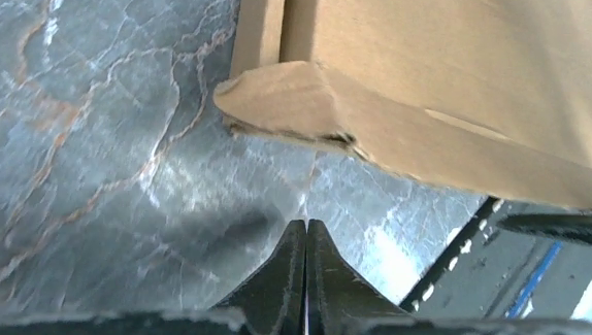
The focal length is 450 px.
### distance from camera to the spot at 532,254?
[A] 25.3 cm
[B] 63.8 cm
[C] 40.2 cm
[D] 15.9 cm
[A] 25.3 cm

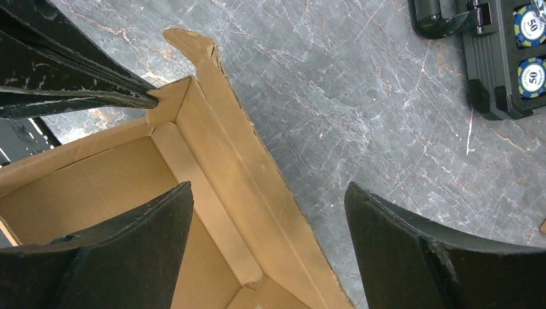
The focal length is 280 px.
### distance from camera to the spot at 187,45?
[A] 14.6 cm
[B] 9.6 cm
[A] 14.6 cm

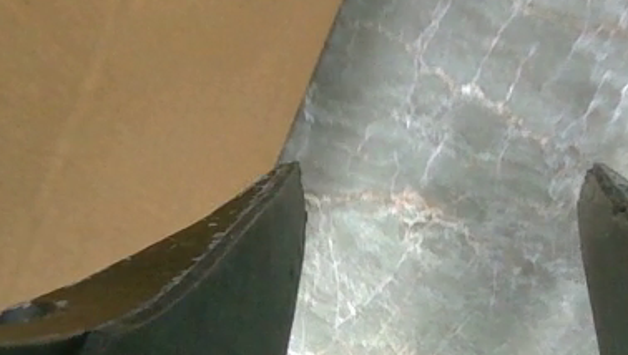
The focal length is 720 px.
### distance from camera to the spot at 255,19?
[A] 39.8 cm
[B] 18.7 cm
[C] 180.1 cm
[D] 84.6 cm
[B] 18.7 cm

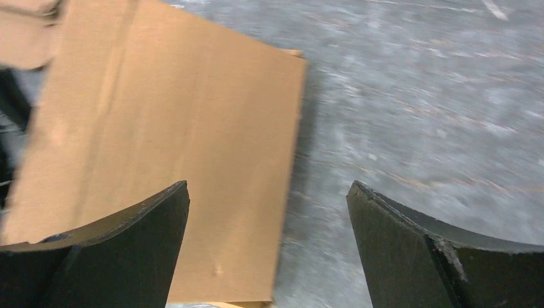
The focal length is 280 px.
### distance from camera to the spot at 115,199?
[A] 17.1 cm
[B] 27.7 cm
[A] 17.1 cm

